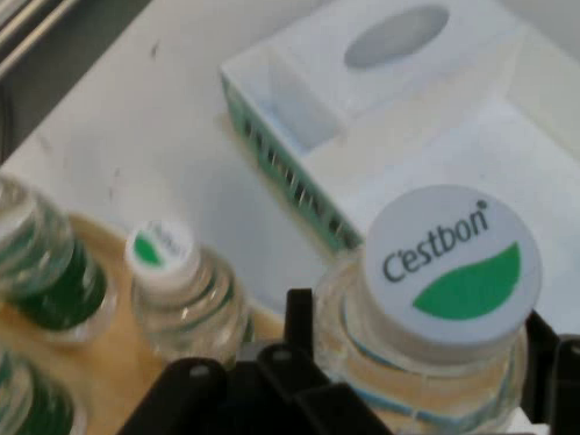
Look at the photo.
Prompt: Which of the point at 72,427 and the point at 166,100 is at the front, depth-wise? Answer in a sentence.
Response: Of the point at 166,100 and the point at 72,427, the one nearer the lens is the point at 72,427.

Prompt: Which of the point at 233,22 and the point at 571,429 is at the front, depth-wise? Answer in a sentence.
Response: Of the point at 571,429 and the point at 233,22, the one nearer the lens is the point at 571,429.

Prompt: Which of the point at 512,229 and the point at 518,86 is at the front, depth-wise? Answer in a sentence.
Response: Of the point at 518,86 and the point at 512,229, the one nearer the lens is the point at 512,229.

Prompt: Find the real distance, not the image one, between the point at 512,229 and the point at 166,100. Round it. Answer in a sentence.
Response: The estimated distance from the point at 166,100 to the point at 512,229 is 50 centimeters.

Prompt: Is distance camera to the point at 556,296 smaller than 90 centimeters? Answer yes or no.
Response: yes

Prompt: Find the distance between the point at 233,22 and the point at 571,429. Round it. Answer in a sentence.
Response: The distance separating the point at 233,22 and the point at 571,429 is roughly 58 centimeters.

